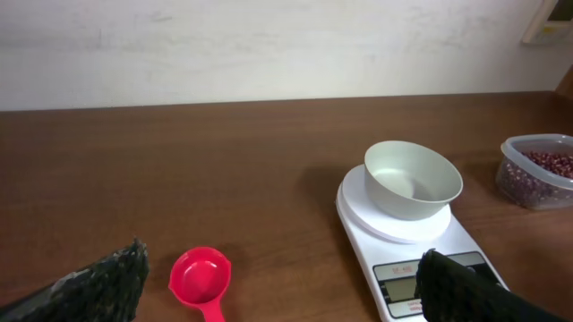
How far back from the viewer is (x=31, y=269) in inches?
12.13

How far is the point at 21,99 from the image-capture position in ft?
1.782

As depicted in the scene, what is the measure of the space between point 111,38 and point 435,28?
683 mm

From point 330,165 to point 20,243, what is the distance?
1.392ft

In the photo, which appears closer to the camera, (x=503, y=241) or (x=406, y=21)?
(x=503, y=241)

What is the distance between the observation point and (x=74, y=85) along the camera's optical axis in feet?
1.810

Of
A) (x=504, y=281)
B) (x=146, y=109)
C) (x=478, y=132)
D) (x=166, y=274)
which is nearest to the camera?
(x=166, y=274)

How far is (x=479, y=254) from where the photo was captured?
0.347m

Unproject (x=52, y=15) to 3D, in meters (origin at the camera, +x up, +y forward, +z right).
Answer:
(0.245, 0.482, -0.393)

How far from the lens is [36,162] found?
44.2 centimetres

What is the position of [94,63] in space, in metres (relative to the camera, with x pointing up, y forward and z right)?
(0.183, 0.539, -0.361)

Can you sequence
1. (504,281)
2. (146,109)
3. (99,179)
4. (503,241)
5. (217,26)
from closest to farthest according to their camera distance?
1. (504,281)
2. (503,241)
3. (99,179)
4. (217,26)
5. (146,109)

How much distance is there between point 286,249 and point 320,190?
12.2cm

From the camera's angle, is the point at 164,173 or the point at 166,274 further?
the point at 164,173

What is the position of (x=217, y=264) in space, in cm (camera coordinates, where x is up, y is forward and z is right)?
(-11.0, 30.9, -7.5)

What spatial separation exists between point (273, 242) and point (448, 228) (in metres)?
0.225

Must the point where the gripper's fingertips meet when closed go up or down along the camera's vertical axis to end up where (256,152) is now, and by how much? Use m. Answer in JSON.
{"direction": "up", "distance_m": 0.050}

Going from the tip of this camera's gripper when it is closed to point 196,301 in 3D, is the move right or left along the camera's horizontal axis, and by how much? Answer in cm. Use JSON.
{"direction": "left", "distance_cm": 9.0}

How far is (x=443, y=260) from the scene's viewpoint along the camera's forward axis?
0.283 feet

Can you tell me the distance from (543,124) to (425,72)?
0.302 meters

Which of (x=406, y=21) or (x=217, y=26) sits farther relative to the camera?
(x=406, y=21)

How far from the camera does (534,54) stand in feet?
2.576

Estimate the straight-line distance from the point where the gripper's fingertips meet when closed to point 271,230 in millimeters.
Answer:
288

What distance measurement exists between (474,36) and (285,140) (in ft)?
1.829

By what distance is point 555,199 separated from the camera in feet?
1.386

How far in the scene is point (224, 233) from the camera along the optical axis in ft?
1.209

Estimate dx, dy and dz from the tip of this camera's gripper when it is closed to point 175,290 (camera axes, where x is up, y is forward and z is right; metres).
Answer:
(-0.092, 0.186, -0.108)
